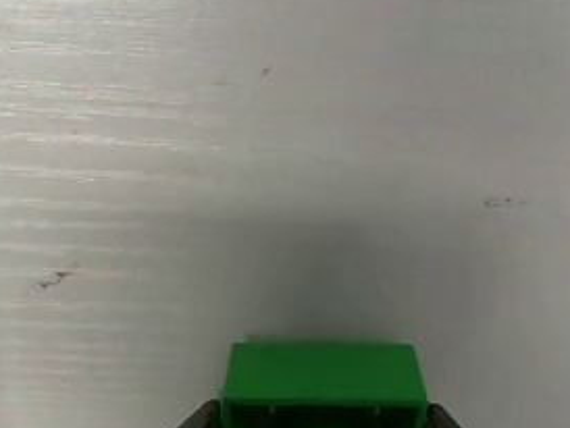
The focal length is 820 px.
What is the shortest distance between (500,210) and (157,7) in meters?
0.063

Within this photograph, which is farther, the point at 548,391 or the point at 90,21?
the point at 548,391

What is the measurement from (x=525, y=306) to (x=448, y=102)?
1.57 inches

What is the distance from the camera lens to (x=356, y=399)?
12.4cm

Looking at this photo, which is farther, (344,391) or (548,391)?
(548,391)

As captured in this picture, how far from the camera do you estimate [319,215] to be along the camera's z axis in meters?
0.138

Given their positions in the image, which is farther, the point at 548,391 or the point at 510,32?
the point at 548,391

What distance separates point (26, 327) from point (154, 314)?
2.2 cm

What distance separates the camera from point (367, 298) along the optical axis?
0.142 m

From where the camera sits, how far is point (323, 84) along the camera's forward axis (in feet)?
0.430

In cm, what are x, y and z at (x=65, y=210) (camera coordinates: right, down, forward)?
(-3.5, 0.0, 13.7)

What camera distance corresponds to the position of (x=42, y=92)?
13.1 cm

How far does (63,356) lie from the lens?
0.145 metres

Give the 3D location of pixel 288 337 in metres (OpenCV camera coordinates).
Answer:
(0.001, 0.022, 0.144)

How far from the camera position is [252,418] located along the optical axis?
12.8cm

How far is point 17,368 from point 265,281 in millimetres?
47

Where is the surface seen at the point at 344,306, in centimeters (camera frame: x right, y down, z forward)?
(1.0, 1.6, 14.3)

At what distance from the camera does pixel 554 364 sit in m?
0.147

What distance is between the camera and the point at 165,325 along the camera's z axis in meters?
0.144
